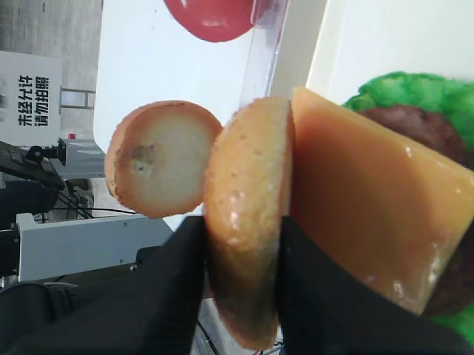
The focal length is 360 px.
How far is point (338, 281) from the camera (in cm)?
7.9
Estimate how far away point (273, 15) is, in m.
0.26
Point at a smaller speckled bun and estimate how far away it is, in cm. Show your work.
Position in the image: (247, 184)
Edges: (206, 219), (280, 224)
Size in pixels = √((280 − 206)² + (224 − 219)²) = 74 px
Real size ≈ 2.2 cm
Depth = focal length × real size / size in pixels = 360 × 2.2 / 74 = 10.7 cm
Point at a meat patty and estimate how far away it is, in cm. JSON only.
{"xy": [428, 129], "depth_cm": 13.5}
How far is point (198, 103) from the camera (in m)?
0.36
